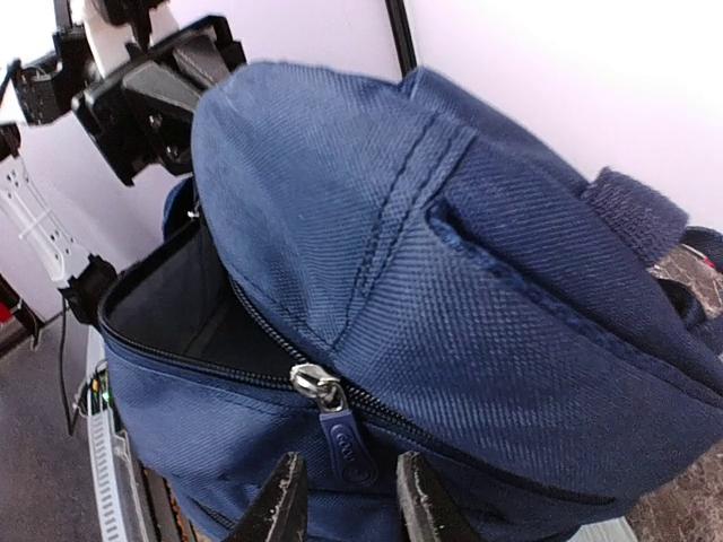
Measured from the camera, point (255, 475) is 10.7 cm away.
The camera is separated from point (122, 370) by 11.7 cm.
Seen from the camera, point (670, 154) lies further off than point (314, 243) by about 30.5 cm.
